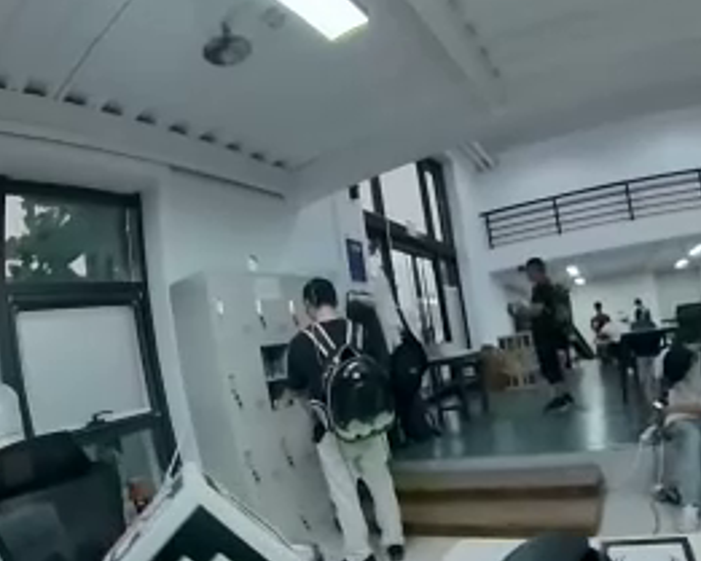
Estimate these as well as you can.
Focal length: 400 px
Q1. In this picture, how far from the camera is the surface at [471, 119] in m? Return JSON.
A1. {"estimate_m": 2.72}

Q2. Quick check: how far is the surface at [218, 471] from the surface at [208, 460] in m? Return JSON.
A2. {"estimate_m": 0.11}

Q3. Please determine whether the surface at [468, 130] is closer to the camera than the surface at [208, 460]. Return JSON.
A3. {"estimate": false}

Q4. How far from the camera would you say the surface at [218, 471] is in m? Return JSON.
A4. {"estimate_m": 2.27}

